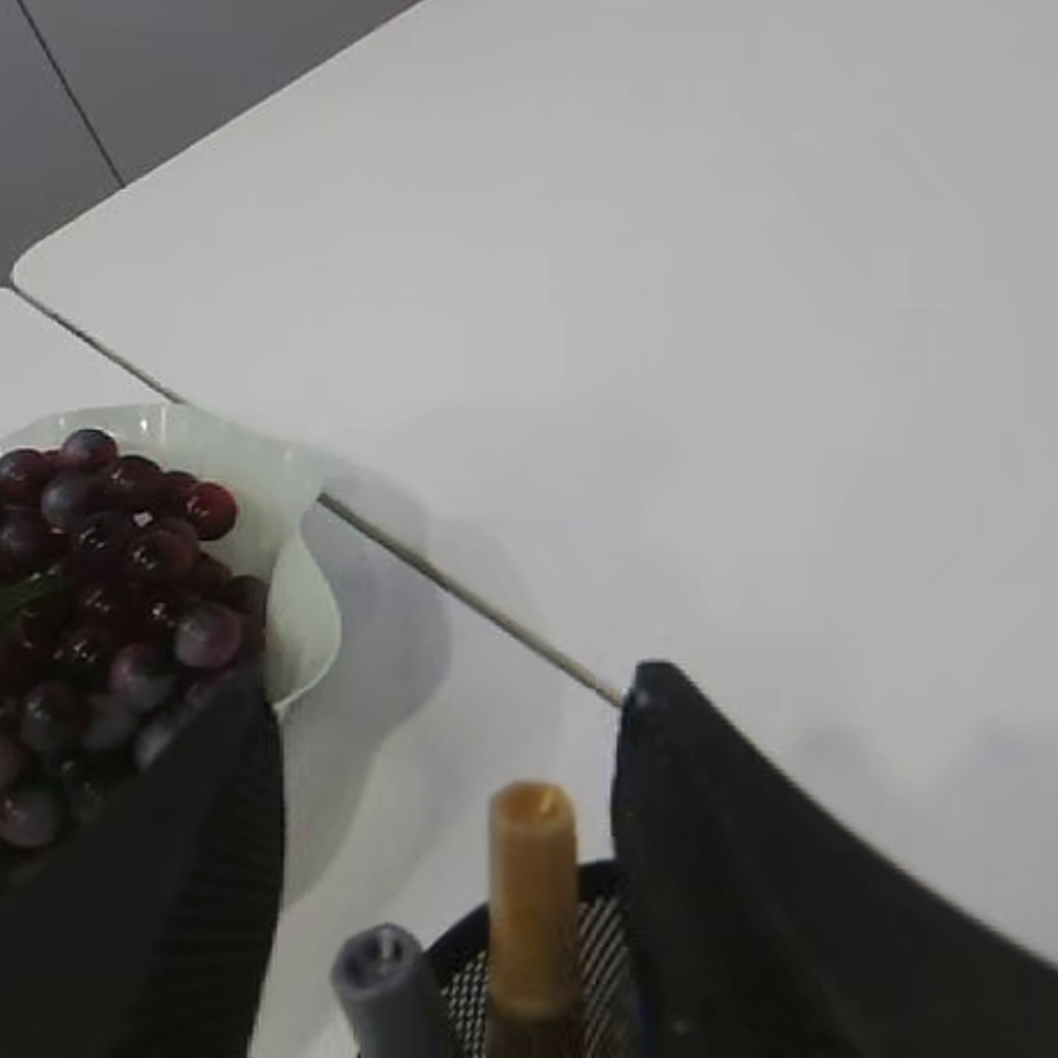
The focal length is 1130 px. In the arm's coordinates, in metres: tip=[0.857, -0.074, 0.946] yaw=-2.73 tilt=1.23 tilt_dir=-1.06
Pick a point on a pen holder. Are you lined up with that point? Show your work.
Pen holder: at (460, 955)
Spot straight below the gripper: (540, 910)
Gap right in the picture ≈ -0.015 m
Gap up in the picture ≈ 0.002 m
Picture right, in the arm's axes = (cos(yaw), sin(yaw)) = (cos(-2.73), sin(-2.73)) = (-0.916, -0.400)
Picture up, in the arm's axes = (-sin(yaw), cos(yaw)) = (0.400, -0.916)
Move = gap right * picture right + gap up * picture up = -0.015 * (-0.916, -0.400) + 0.002 * (0.400, -0.916) = (0.015, 0.004) m
Target = tip + move = (0.857, -0.074) + (0.015, 0.004) = (0.872, -0.070) m
Length of the move = sqrt(0.015^2 + 0.004^2) = 0.016 m
Lined up (within 0.02 m)? 0.016 < 0.02, so yes
